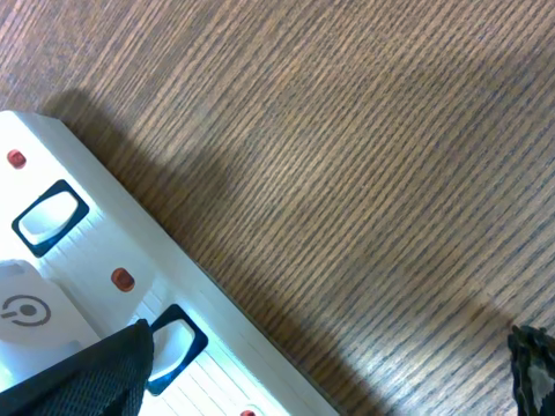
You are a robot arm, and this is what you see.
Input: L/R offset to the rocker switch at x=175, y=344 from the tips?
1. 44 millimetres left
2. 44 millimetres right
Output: 1.
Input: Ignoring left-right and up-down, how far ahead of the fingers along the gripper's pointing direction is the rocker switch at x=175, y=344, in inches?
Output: 0.2 inches
